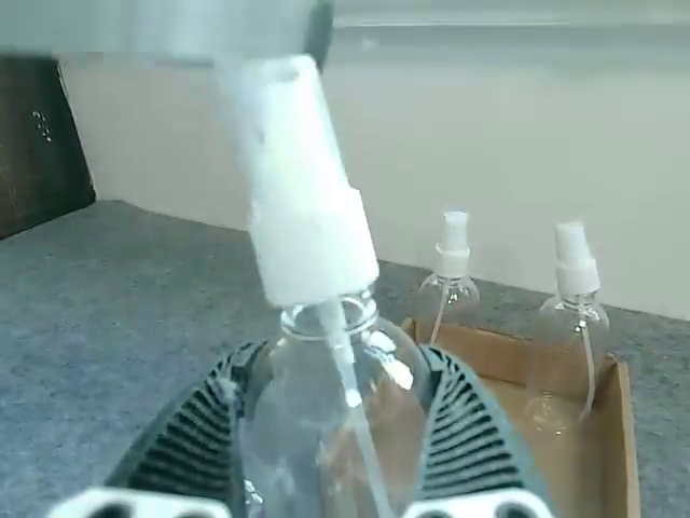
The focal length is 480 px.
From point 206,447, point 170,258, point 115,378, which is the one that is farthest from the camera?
point 170,258

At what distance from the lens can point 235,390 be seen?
10.1 centimetres

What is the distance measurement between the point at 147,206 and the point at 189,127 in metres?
0.158

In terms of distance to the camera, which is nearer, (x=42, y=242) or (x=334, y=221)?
(x=334, y=221)

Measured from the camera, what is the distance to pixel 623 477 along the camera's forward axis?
0.249m

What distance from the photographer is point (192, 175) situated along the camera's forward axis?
0.629 meters

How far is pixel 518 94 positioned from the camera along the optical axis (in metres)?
0.421

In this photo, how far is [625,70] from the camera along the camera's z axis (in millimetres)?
381

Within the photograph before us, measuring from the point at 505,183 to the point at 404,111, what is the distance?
118 millimetres

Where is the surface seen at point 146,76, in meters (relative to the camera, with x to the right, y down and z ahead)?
(-0.258, -0.224, 0.596)

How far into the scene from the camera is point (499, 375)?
1.193 ft

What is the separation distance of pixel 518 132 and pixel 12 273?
559 mm

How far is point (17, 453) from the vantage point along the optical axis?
324 millimetres

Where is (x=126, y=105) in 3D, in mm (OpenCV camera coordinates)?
(-297, -199, 630)

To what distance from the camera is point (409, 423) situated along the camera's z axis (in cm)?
10.4

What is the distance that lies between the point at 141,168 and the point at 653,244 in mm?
612

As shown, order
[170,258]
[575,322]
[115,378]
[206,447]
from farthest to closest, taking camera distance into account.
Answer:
[170,258], [115,378], [575,322], [206,447]

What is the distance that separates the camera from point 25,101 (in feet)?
2.075

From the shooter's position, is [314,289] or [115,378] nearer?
[314,289]

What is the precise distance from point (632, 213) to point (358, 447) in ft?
1.319

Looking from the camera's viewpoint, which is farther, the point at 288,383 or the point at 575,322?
the point at 575,322

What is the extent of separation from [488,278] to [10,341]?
0.454 meters

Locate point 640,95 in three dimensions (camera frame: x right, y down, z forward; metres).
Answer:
(0.223, -0.129, 0.383)
